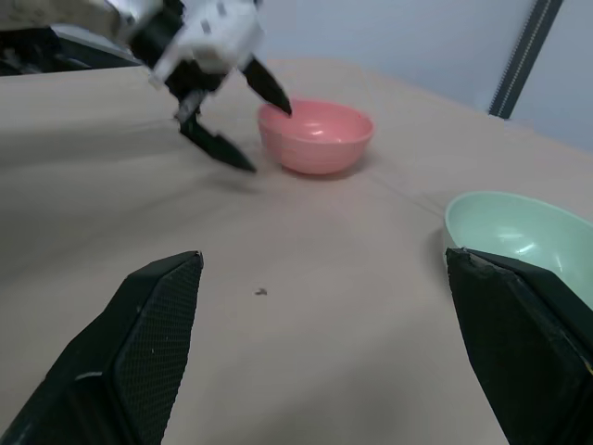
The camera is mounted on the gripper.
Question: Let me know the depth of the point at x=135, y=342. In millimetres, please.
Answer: 62

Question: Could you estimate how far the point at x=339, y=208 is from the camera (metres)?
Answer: 0.354

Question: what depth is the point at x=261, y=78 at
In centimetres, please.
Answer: 35.2

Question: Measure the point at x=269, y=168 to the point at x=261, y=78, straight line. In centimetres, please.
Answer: 9.2

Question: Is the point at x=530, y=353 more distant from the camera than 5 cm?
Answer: yes

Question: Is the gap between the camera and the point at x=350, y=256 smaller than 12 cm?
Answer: no

